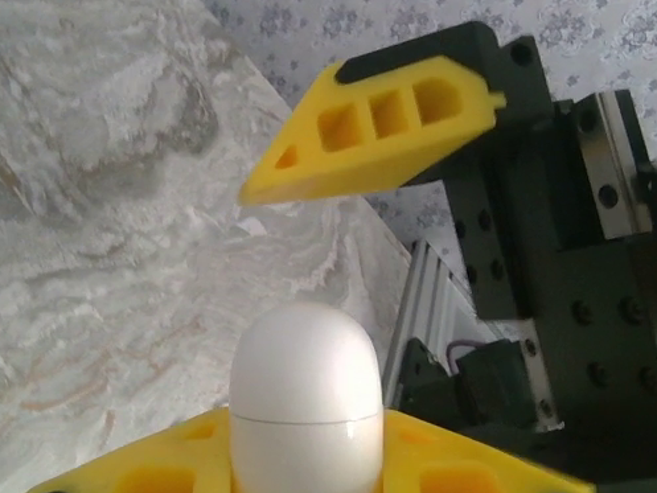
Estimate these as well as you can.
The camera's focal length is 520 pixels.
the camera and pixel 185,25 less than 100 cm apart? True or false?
True
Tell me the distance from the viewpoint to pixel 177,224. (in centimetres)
About 41.3 cm
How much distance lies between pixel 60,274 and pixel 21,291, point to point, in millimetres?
About 27 mm
